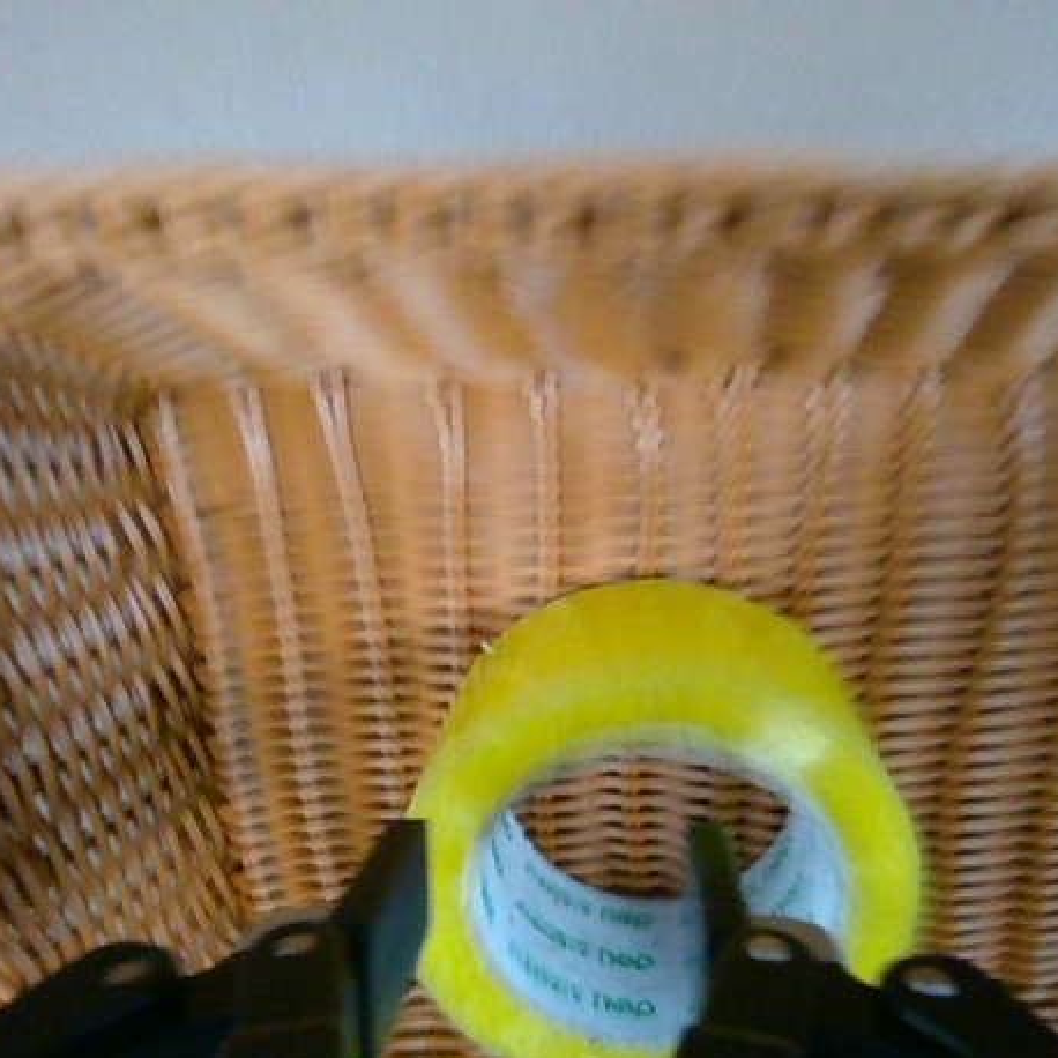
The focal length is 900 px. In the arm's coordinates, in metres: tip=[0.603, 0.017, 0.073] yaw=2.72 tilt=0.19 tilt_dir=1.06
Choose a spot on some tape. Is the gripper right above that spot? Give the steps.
Tape: pixel (569, 980)
Spot straight below the gripper: (575, 727)
Error right in the picture: about -0.001 m
Error up in the picture: about -0.049 m
Picture right, in the arm's axes = (cos(yaw), sin(yaw)) = (cos(2.72), sin(2.72)) = (-0.912, 0.409)
Picture up, in the arm's axes = (-sin(yaw), cos(yaw)) = (-0.409, -0.912)
Move = error right * picture right + error up * picture up = -0.001 * (-0.912, 0.409) + (-0.049) * (-0.409, -0.912) = (0.021, 0.044) m
Target = tip + move = (0.603, 0.017) + (0.021, 0.044) = (0.624, 0.061) m
Distance to move = sqrt(0.021^2 + 0.044^2) = 0.049 m
Lined up (within 0.02 m)? 0.049 >= 0.02, so no
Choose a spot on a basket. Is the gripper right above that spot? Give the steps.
Basket: pixel (236, 444)
Spot straight below the gripper: (575, 727)
Error right in the picture: about -0.079 m
Error up in the picture: about 0.075 m
Picture right, in the arm's axes = (cos(yaw), sin(yaw)) = (cos(2.72), sin(2.72)) = (-0.912, 0.409)
Picture up, in the arm's axes = (-sin(yaw), cos(yaw)) = (-0.409, -0.912)
Move = error right * picture right + error up * picture up = -0.079 * (-0.912, 0.409) + 0.075 * (-0.409, -0.912) = (0.041, -0.101) m
Target = tip + move = (0.603, 0.017) + (0.041, -0.101) = (0.644, -0.084) m
Distance to move = sqrt(0.041^2 + (-0.101)^2) = 0.109 m
Lined up (within 0.02 m)? 0.109 >= 0.02, so no
